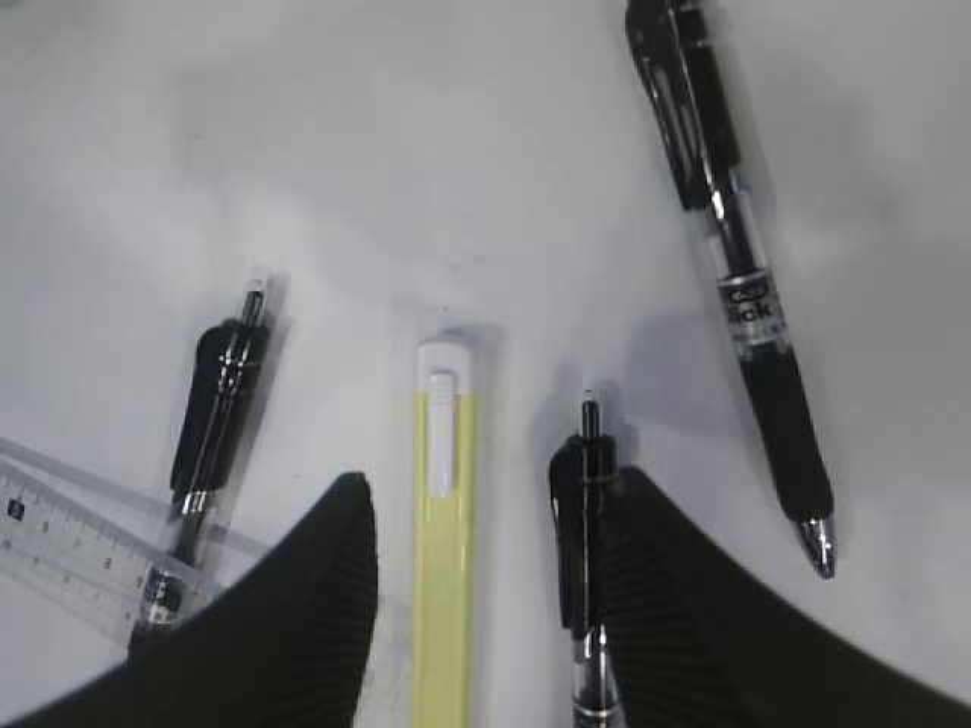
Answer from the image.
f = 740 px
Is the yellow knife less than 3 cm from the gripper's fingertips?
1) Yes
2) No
2

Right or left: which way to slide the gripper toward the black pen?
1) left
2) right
2

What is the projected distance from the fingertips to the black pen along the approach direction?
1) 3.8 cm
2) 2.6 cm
1

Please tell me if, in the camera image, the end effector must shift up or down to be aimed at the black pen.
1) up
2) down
2

